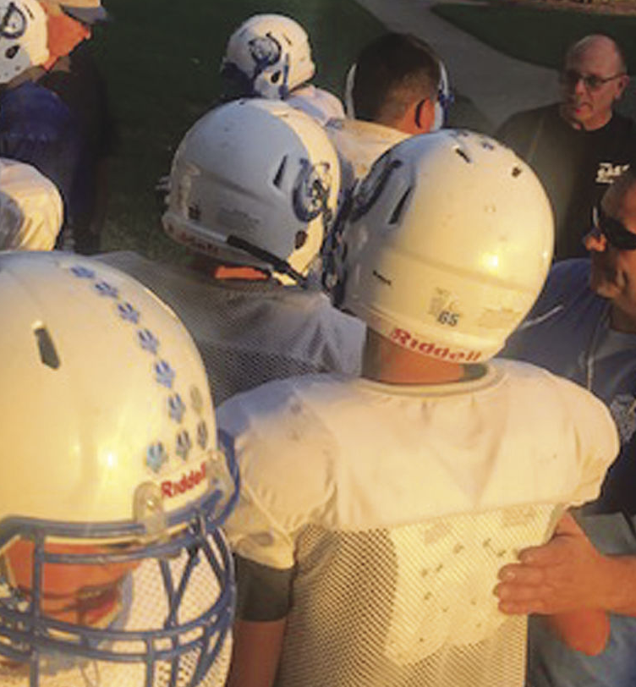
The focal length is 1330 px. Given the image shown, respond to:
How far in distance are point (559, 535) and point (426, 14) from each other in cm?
2941

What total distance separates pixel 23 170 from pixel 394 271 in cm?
271

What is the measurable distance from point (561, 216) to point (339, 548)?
4.44 metres

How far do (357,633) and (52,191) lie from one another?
279 centimetres

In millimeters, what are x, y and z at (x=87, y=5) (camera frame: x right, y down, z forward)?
(-1273, -1863, 7350)

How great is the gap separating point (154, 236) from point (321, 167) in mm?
8073

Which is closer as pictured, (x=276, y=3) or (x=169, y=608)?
(x=169, y=608)

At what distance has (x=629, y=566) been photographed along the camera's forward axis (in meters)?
2.79

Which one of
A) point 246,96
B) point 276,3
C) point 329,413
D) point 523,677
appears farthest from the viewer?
point 276,3

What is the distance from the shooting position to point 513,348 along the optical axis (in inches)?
163

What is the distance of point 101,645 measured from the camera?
1.76m

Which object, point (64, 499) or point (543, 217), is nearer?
point (64, 499)

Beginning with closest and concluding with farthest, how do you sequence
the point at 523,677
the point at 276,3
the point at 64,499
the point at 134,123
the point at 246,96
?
the point at 64,499
the point at 523,677
the point at 246,96
the point at 134,123
the point at 276,3

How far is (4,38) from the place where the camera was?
5.97 metres

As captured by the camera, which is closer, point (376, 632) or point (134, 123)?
point (376, 632)

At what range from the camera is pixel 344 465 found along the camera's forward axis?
2.35 m

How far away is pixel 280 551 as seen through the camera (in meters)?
2.40

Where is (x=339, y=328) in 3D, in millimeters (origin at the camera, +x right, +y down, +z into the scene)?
(55, -38, 3453)

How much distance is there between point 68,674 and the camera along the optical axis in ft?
5.65

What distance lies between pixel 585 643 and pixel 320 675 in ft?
2.08

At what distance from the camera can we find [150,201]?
511 inches

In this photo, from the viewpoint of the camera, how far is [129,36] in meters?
23.7

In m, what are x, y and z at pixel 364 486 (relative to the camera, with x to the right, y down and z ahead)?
(0.08, 0.26, 2.35)
